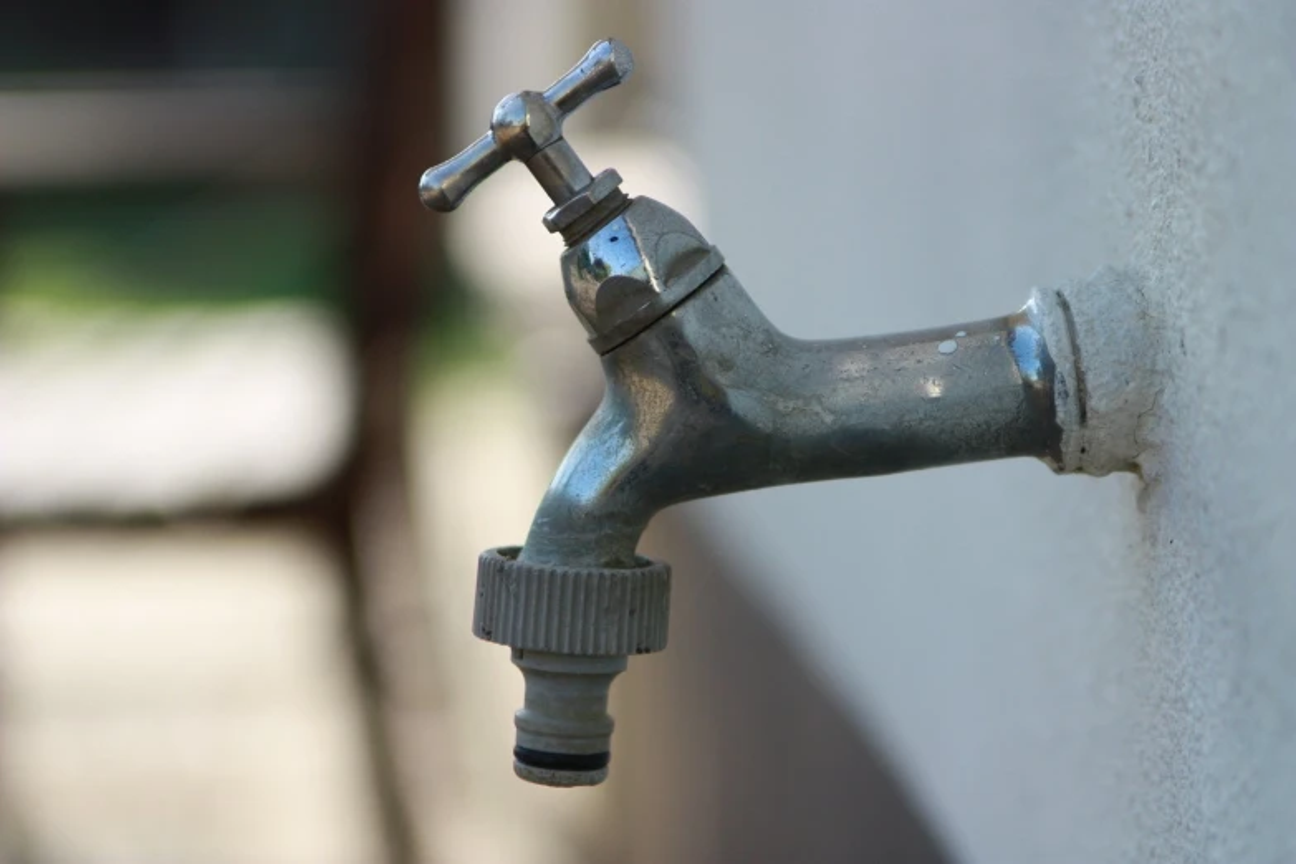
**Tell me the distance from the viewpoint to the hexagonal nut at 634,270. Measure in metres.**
0.424 m

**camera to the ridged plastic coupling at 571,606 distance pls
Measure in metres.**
0.433 m

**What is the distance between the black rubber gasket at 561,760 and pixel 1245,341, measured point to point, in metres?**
0.143 m

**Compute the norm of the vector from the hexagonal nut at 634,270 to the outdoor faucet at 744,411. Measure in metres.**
0.031 m

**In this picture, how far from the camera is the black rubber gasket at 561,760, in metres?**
0.444 m

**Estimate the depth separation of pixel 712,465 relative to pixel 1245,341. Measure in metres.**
0.061 m

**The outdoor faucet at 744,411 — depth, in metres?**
0.432 m

